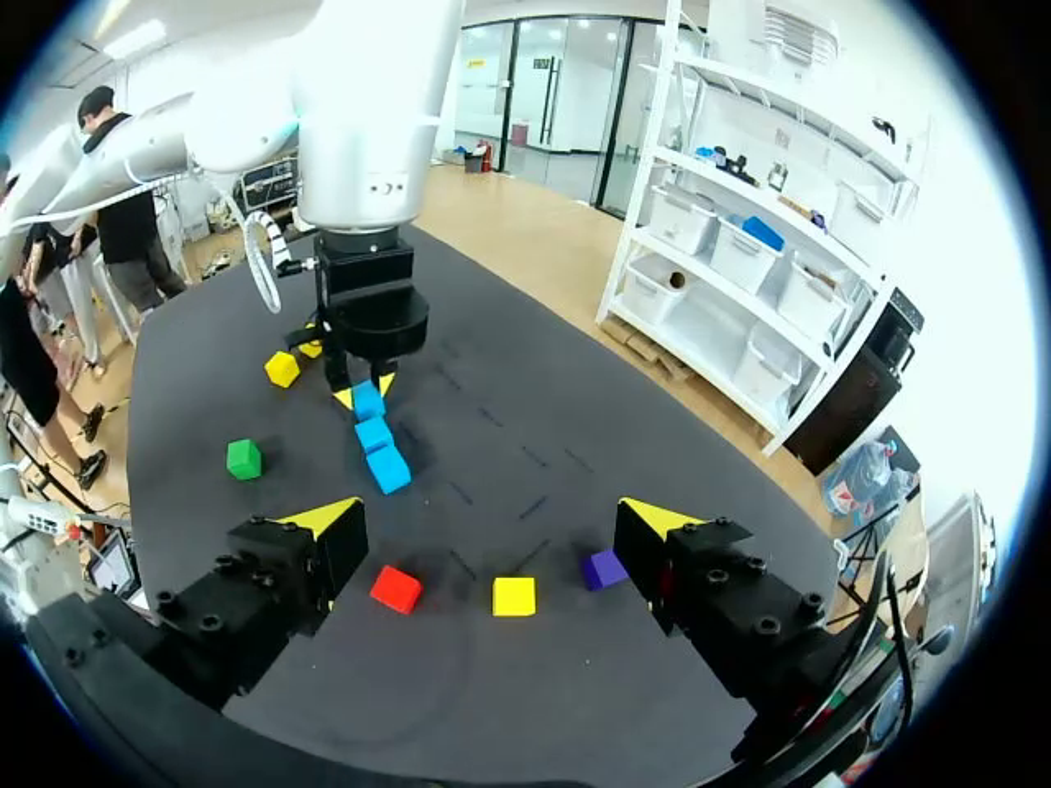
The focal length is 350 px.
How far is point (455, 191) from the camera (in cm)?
296.1
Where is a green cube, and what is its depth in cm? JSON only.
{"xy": [242, 452], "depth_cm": 27.9}
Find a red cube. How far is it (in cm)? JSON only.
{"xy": [396, 590], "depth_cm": 22.3}
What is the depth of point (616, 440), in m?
0.38
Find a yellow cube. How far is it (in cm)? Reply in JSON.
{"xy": [513, 591], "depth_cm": 23.3}
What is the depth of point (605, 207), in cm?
299.9
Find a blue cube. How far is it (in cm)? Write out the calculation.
Position in the image: (388, 467)
Opposite edges: (379, 448), (399, 488)
Apparent span = √((399 - 379)² + (488 - 448)²) = 45 px
Real span ≈ 4.1 cm
Distance from the camera = focal length × real span / apparent span = 350 × 4.1 / 45 = 31.9 cm
